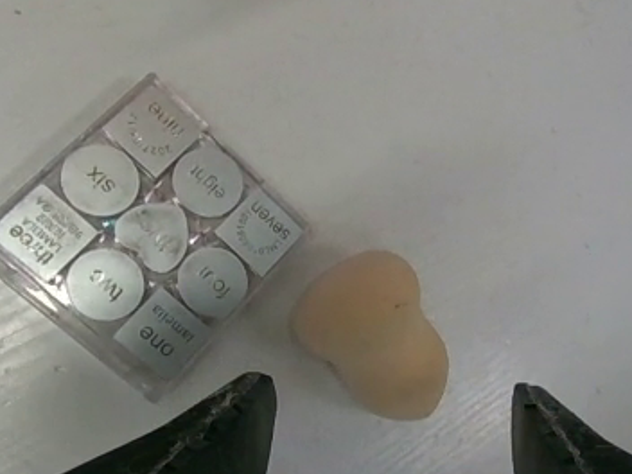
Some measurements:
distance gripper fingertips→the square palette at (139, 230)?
95 mm.
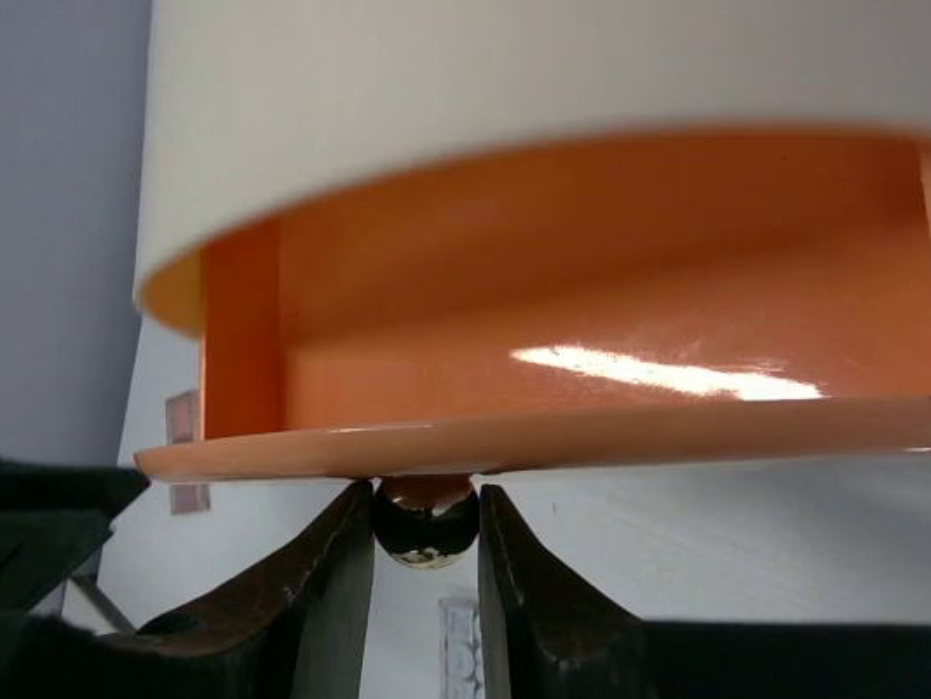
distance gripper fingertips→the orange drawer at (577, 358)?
48 mm.
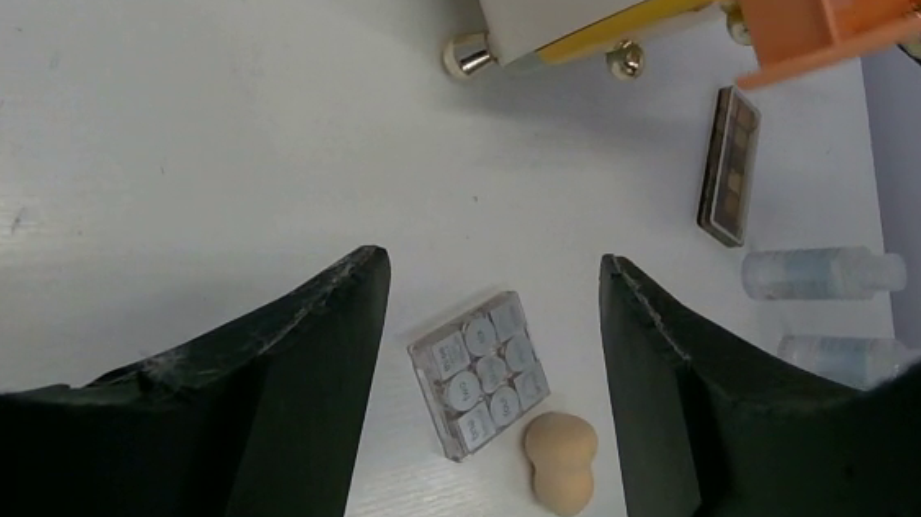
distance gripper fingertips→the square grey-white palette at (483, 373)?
205 mm.
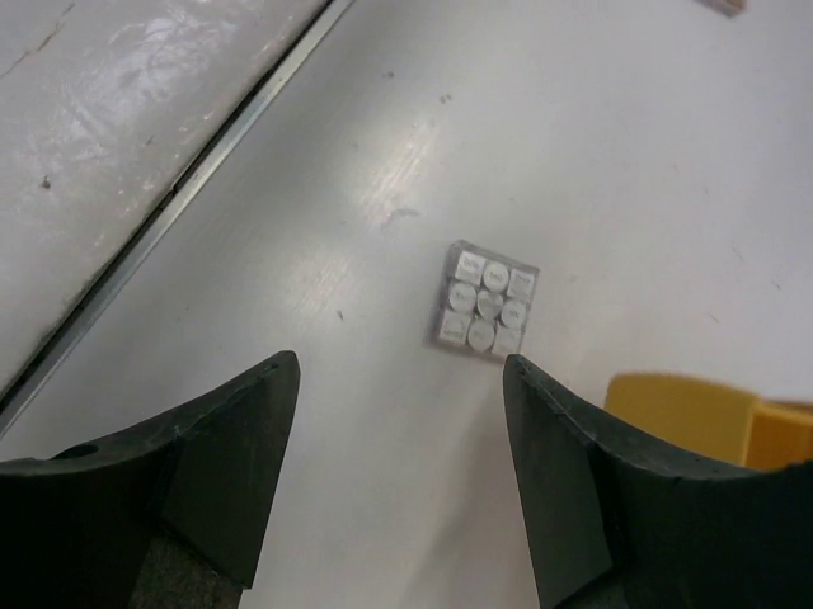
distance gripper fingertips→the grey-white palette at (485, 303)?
204 mm.
